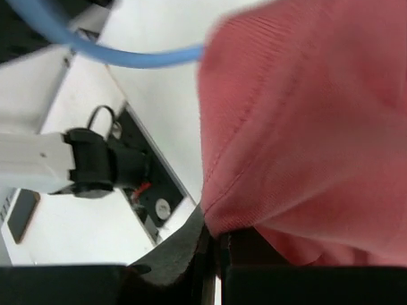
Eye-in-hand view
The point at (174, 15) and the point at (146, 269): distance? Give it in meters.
0.505 m.
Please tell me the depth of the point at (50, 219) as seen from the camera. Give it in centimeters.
80.1 cm.
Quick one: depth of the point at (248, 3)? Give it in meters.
0.429 m.
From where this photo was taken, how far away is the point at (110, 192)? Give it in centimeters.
48.9 cm.
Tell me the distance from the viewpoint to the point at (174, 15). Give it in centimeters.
52.3 cm.
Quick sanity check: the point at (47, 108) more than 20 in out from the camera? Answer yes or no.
Yes.
